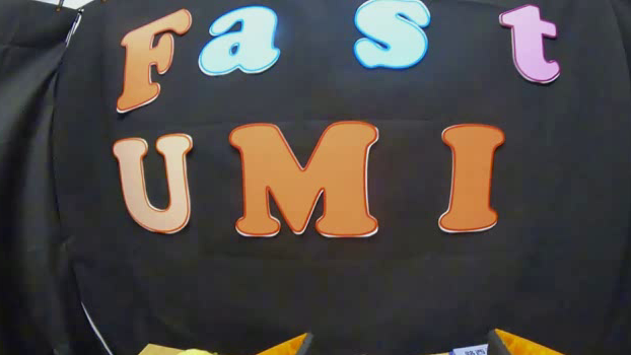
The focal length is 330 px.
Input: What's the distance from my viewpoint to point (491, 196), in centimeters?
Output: Point (491, 196) sits about 77.2 centimeters away.
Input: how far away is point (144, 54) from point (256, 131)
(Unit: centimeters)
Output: Just about 52.2 centimeters.
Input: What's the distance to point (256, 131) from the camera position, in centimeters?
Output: It's roughly 83.7 centimeters from the lens.
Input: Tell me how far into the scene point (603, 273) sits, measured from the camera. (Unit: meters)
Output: 0.712 meters or so.
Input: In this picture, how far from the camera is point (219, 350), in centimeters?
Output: Somewhere near 90.8 centimeters.
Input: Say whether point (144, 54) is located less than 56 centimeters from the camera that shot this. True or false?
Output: False.
